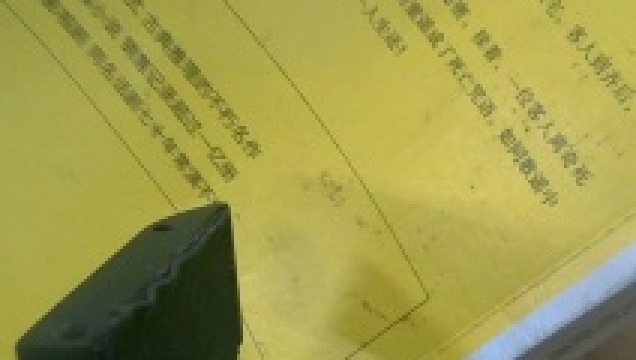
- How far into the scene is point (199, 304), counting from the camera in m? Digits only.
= 0.079
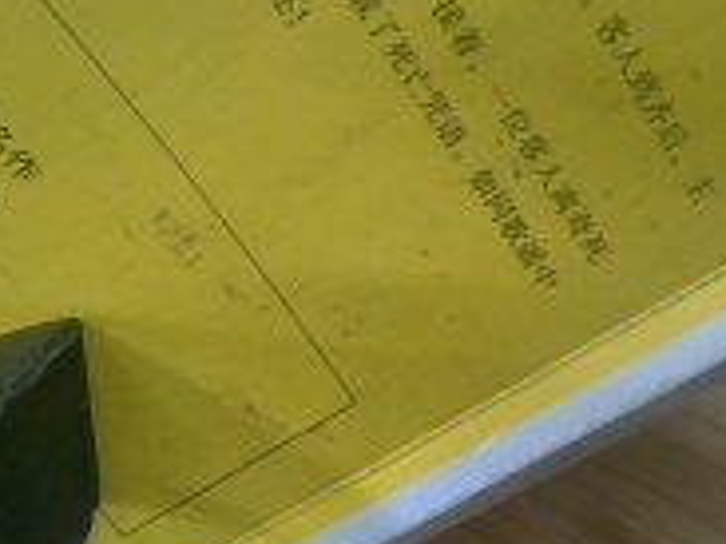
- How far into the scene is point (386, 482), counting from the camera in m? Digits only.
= 0.089
